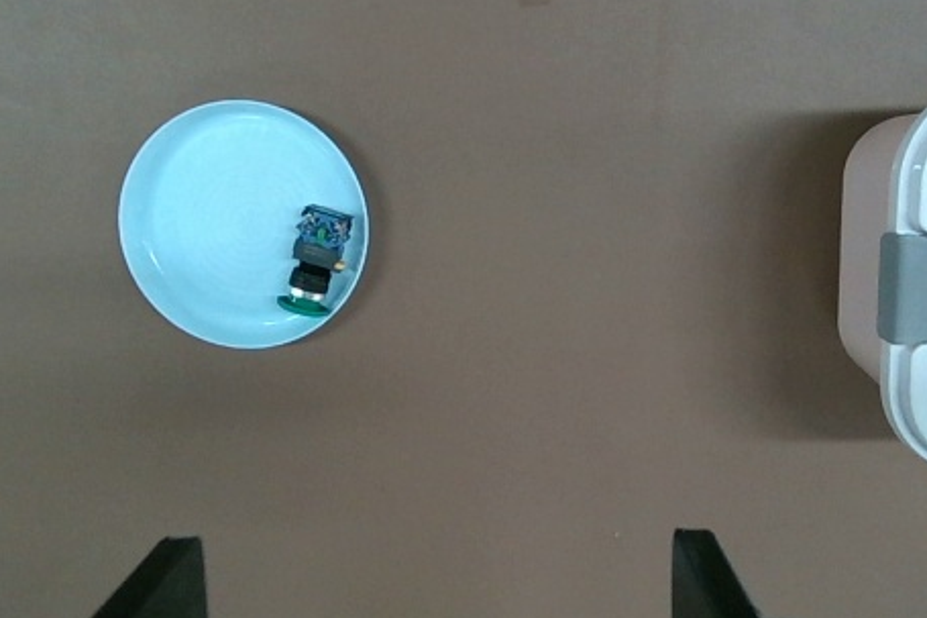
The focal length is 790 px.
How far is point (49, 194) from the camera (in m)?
0.60
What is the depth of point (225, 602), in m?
0.65
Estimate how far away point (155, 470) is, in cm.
62.8
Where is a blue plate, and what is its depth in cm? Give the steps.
Pixel: (223, 182)
Edges: (119, 224), (367, 224)
Size in pixels = 367 - 119 = 248 px
Actual size ~ 18.4 cm
Distance from the camera = focal length * actual size / size in pixels = 790 * 18.4 / 248 = 58.6 cm
